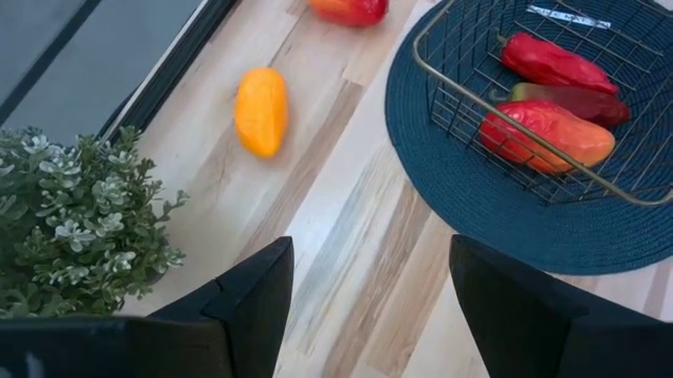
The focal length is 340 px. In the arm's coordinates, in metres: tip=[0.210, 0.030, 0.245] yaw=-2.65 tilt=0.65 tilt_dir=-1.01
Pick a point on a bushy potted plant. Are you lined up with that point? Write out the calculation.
Bushy potted plant: at (85, 248)
Spot straight below the gripper: (364, 283)
Gap right in the picture ≈ -0.182 m
Gap up in the picture ≈ 0.016 m
Picture right, in the arm's axes = (cos(yaw), sin(yaw)) = (cos(-2.65), sin(-2.65)) = (-0.882, -0.472)
Picture up, in the arm's axes = (-sin(yaw), cos(yaw)) = (0.472, -0.882)
Move = gap right × picture right + gap up × picture up = -0.182 × (-0.882, -0.472) + 0.016 × (0.472, -0.882) = (0.168, 0.072) m
New position = tip + move = (0.210, 0.030) + (0.168, 0.072) = (0.378, 0.102) m
Length of the move = √(0.168² + 0.072²) = 0.183 m
Lined up (within 0.02 m)? 0.183 ≥ 0.02, so no
